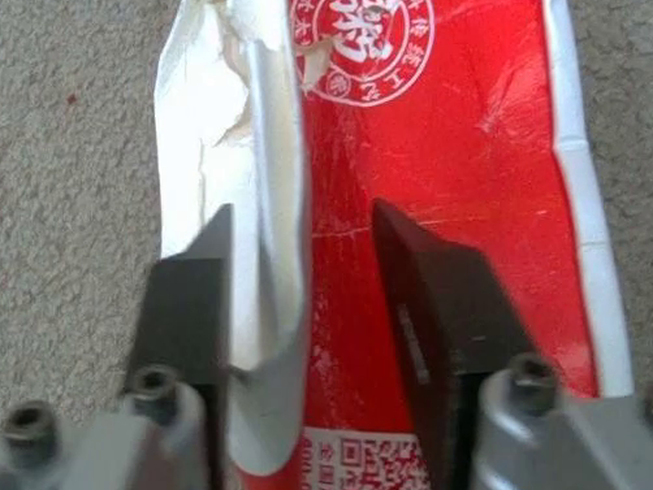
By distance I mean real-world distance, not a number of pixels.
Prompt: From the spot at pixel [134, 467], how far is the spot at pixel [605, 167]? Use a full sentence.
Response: The spot at pixel [134, 467] and the spot at pixel [605, 167] sit about 13.8 cm from each other.

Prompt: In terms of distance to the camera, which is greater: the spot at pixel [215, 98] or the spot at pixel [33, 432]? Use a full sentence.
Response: In terms of distance to the camera, between the spot at pixel [215, 98] and the spot at pixel [33, 432] the larger belongs to the spot at pixel [215, 98].

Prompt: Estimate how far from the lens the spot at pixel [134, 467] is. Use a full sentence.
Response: In this image, the depth of the spot at pixel [134, 467] is roughly 6.7 cm.

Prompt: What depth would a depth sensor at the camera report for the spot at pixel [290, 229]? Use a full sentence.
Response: The picture puts the spot at pixel [290, 229] at a depth of 12.1 cm.

